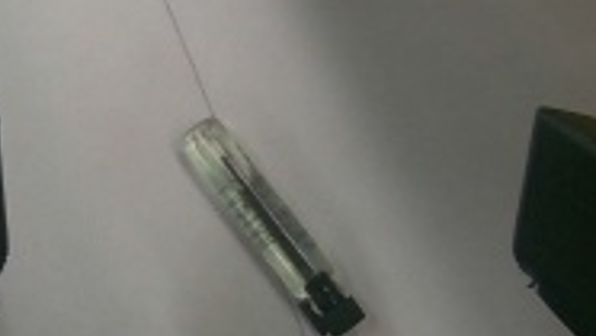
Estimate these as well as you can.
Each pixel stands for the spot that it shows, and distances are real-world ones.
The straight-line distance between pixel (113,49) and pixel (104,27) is 6 millimeters.
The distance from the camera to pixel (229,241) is 151 millimeters.
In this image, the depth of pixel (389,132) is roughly 164 millimeters.
